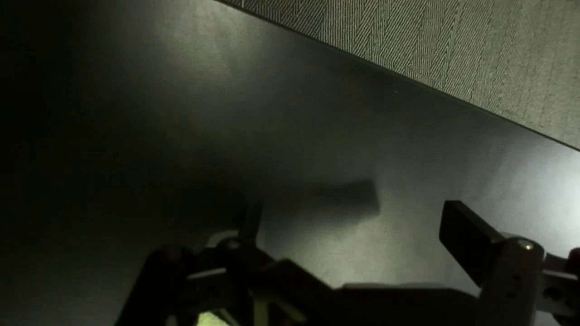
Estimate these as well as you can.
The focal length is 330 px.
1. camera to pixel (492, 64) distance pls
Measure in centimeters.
About 125.3 cm
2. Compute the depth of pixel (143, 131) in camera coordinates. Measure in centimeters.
About 15.7 cm
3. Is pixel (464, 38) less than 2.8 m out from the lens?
Yes
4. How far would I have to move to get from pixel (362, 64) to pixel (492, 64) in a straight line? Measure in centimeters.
About 132.3 cm
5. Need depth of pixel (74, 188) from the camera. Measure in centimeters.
About 15.0 cm
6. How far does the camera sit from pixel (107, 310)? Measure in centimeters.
About 15.6 cm
